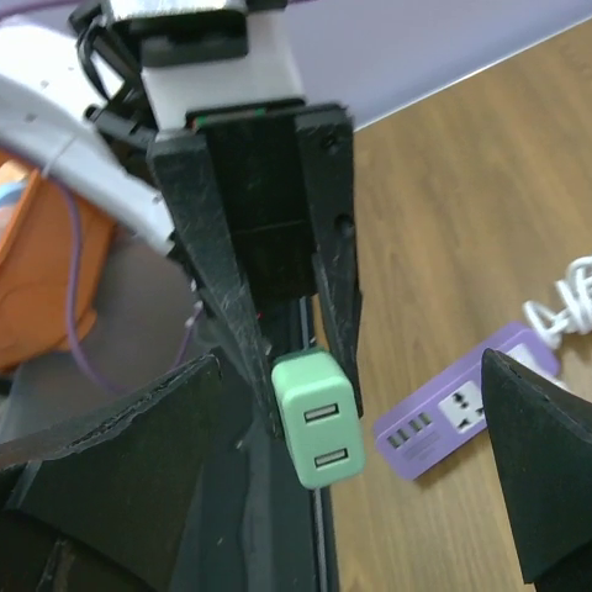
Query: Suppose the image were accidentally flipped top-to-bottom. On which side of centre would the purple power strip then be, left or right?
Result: right
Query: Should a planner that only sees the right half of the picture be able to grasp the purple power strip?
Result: yes
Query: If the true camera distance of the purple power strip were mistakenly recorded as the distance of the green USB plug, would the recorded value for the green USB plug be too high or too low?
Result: too high
